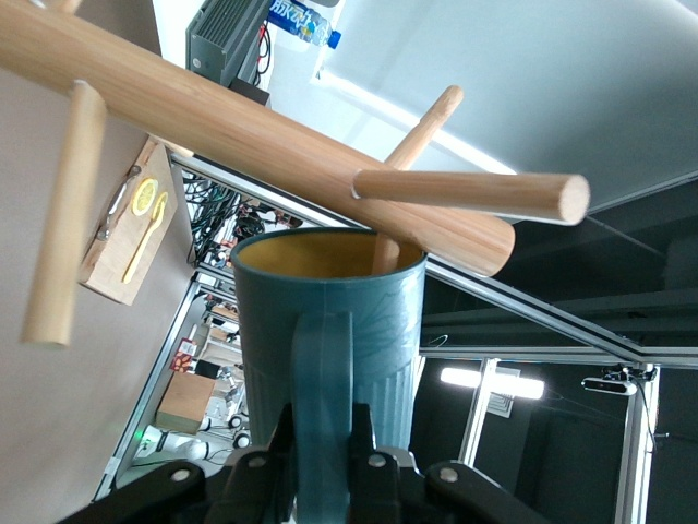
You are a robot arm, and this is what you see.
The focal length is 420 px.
(1) Check: point (494,349) nearer than 75 centimeters to camera? Reply YES or NO.
Solution: NO.
(2) Point to the cup. (Use unknown if it's out of view.)
Solution: (327,316)
(3) What depth does the camera see point (36,468) at? Report lengths in centimetres. Just the number.
Solution: 75.3
(4) Find any pole and give the pixel. (Use unknown if it's out of view.)
Solution: (251,131)
